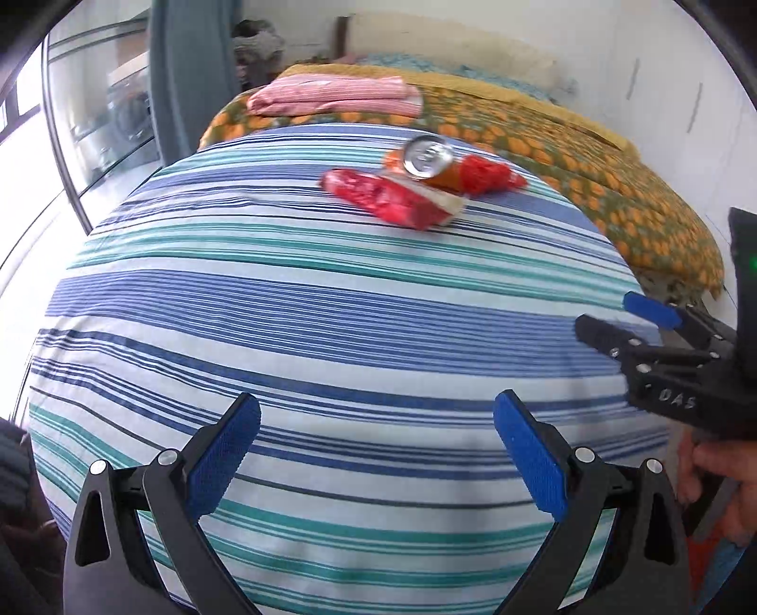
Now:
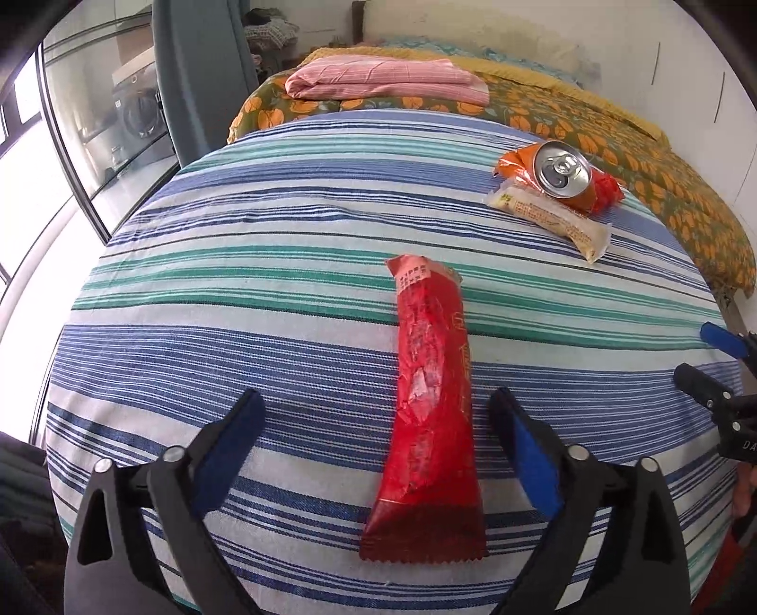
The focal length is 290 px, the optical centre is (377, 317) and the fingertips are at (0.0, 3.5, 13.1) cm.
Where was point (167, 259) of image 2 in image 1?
[137, 234]
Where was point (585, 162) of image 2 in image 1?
[462, 152]
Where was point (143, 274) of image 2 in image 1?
[120, 243]
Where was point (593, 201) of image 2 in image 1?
[459, 181]
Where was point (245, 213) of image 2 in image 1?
[191, 204]
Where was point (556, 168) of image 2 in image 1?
[420, 156]
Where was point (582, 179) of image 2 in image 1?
[443, 162]
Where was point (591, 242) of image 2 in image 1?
[440, 210]
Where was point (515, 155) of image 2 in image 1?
[399, 152]
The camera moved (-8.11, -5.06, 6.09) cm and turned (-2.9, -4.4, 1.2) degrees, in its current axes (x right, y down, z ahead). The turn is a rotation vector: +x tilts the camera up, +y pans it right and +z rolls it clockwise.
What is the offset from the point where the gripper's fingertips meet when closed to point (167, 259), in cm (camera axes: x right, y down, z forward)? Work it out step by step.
Same point in image 1: (137, 234)
Lens distortion: too large to triangulate
Depth ~ 17.0 cm
Right of the camera ~ -15.5 cm
Down from the camera ~ -4.2 cm
From the fingertips = (right, down, depth) - fingertips = (-15.5, -4.2, 17.0) - (0.0, 3.5, 13.1) = (-15.5, -7.7, 3.9) cm
Between the fingers? no
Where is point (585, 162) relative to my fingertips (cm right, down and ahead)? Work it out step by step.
Same point in image 1: (462, 152)
Lens distortion: too large to triangulate
Depth ~ 16.2 cm
Right of the camera ~ 16.6 cm
Down from the camera ~ -12.3 cm
From the fingertips = (right, down, depth) - fingertips = (16.6, -12.3, 16.2) - (0.0, 3.5, 13.1) = (16.6, -15.8, 3.1) cm
Between the fingers? no
